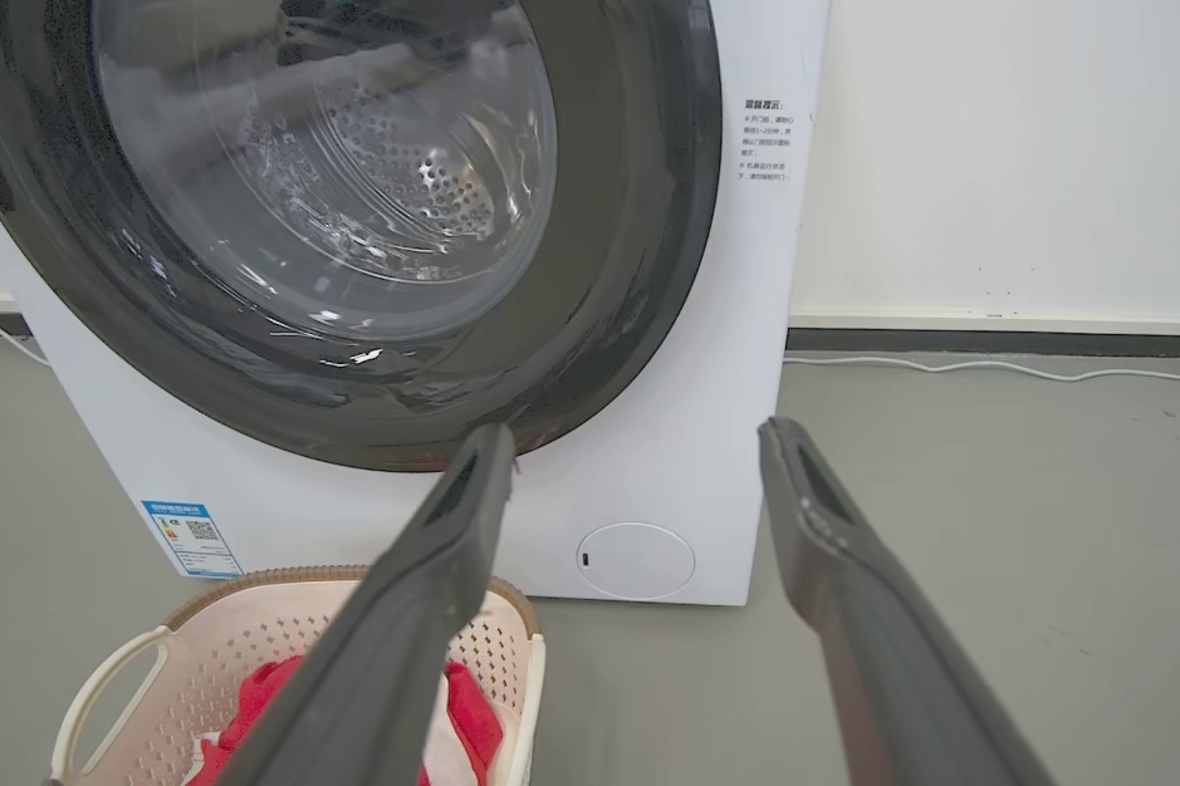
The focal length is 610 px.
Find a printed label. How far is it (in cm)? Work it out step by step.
Pixel: (769, 128)
Opposite edges: (767, 180), (772, 100)
Apparent size = √((772 − 767)² + (180 − 100)²) = 80 px
Actual size ≈ 4.5 cm
Distance from the camera = focal length × actual size ÷ apparent size = 610 × 4.5 ÷ 80 = 34.3 cm
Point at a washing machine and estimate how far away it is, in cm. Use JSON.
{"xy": [372, 128], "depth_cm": 39.8}
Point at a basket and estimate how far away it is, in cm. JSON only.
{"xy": [255, 620], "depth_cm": 47.9}
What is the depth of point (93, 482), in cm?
77.3
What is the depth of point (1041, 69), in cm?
73.1
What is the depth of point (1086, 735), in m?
0.48
